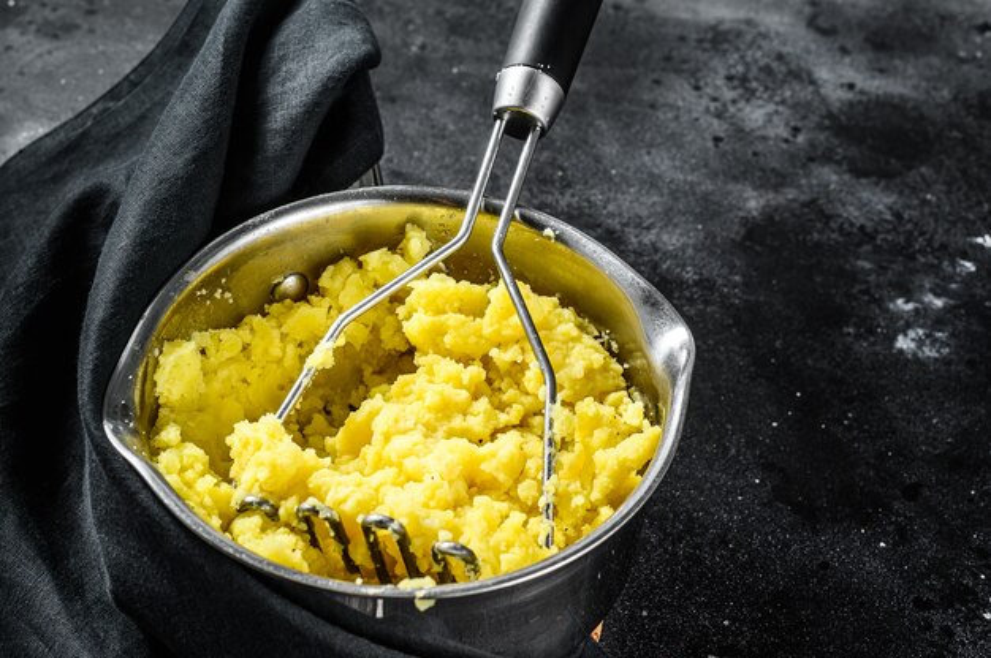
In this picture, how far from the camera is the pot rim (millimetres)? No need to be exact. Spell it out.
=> Five hundred thirty-four millimetres.
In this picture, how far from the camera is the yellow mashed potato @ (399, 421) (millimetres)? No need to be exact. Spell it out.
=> Four hundred ninety-six millimetres.
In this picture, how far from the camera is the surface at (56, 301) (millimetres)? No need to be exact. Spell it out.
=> Five hundred sixty-eight millimetres.
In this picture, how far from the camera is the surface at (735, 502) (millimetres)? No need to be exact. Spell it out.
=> Six hundred thirteen millimetres.
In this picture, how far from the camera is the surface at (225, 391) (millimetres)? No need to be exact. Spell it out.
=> Five hundred twenty-one millimetres.
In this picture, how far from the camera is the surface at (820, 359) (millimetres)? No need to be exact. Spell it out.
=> Six hundred sixty-four millimetres.
